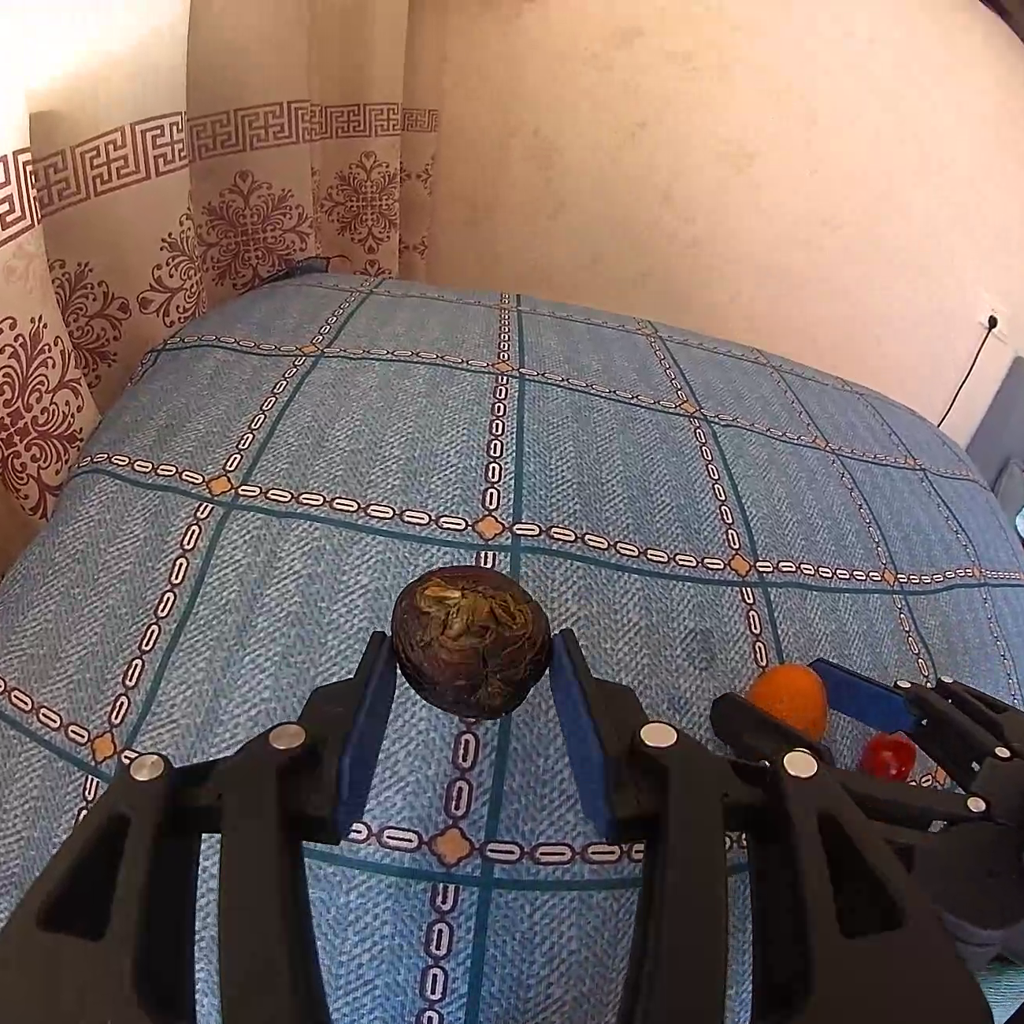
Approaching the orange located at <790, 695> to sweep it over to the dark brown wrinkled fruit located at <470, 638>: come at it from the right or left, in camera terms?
Right.
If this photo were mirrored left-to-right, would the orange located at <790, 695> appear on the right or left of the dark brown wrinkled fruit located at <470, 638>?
Left.
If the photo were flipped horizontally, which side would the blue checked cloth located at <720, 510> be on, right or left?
Left.
